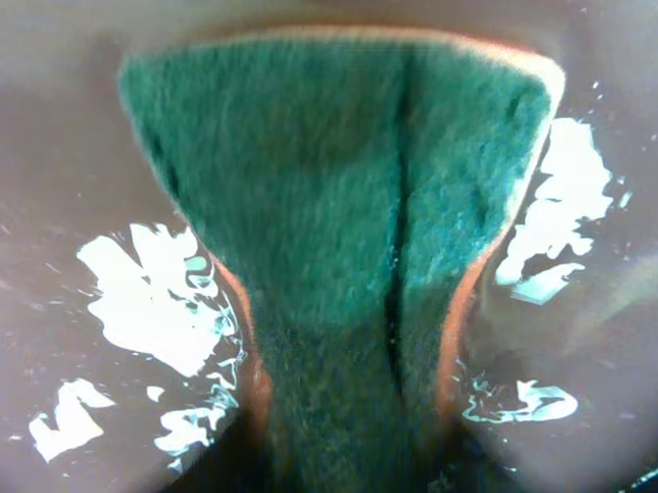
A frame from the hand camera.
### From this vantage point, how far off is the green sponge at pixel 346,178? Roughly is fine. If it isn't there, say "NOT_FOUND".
6 cm

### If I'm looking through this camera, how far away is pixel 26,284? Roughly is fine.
9 cm

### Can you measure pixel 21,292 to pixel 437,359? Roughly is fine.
8 cm

